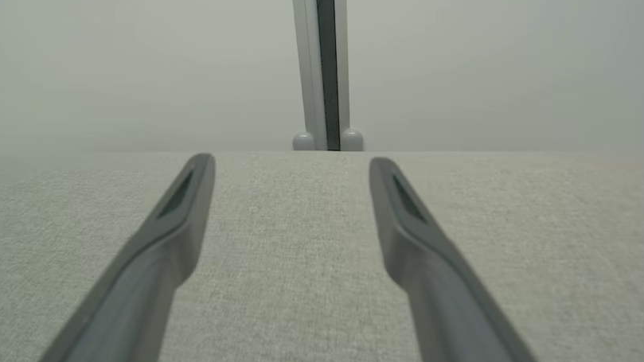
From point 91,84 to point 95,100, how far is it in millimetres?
31

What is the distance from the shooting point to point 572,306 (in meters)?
0.199

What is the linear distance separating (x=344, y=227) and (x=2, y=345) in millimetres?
197

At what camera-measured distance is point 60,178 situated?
13.95 inches

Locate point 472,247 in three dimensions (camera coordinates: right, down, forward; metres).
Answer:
(0.088, 0.038, 0.237)

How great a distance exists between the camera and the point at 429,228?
8.4cm

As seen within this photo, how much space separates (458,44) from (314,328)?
0.510 metres

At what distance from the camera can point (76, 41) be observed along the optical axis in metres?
0.620

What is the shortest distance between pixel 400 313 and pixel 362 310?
18 millimetres

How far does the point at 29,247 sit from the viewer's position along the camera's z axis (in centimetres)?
25.5

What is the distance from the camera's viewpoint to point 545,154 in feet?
1.121

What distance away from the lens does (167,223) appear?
8.1 cm

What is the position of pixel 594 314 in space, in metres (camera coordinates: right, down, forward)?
(0.128, 0.063, 0.194)

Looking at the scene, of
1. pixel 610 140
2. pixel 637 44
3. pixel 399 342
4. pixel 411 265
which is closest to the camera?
pixel 411 265

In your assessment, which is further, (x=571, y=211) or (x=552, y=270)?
(x=571, y=211)

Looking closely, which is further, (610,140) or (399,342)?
(610,140)

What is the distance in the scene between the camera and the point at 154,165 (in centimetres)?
36.2

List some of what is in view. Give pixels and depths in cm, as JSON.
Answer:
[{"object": "pale wall", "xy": [544, 7], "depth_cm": 52.9}, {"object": "grey post", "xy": [310, 26], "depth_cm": 58.3}]
